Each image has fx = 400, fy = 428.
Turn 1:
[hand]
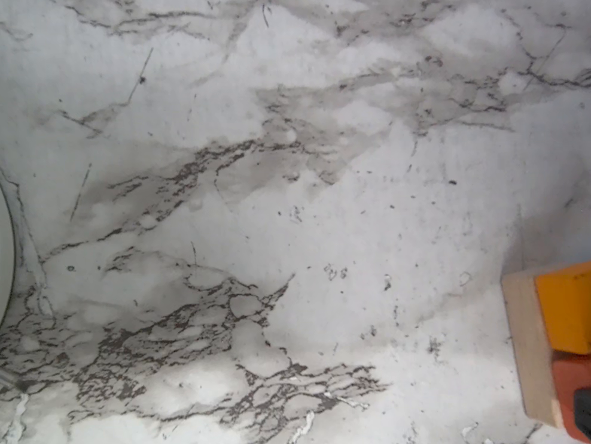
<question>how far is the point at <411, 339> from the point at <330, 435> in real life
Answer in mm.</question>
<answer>50</answer>
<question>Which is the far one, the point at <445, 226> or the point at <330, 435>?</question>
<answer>point at <445, 226></answer>
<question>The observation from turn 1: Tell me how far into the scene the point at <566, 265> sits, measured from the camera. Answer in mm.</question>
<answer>205</answer>
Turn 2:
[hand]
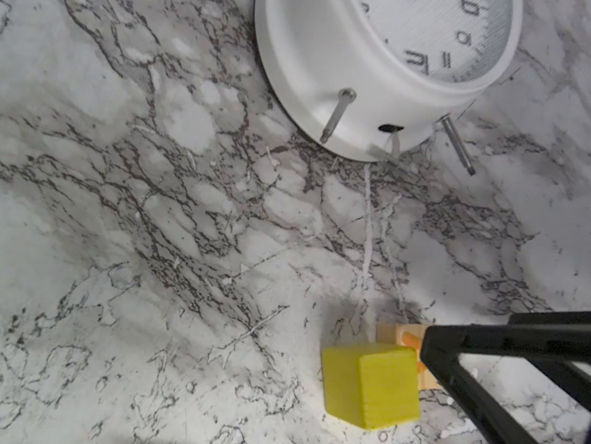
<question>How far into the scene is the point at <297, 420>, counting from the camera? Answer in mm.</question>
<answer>184</answer>
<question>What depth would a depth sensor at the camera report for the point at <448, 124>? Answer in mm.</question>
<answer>215</answer>
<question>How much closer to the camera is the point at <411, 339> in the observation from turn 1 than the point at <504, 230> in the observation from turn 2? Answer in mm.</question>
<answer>98</answer>
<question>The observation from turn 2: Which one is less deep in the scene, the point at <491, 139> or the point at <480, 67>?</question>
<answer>point at <480, 67></answer>
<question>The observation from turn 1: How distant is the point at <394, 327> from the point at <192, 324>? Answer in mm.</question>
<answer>84</answer>
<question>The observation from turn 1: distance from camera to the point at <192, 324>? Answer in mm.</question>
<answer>147</answer>
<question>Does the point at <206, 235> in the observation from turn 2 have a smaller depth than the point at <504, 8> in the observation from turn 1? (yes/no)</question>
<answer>Yes.</answer>
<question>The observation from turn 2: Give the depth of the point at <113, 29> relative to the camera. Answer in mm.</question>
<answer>172</answer>
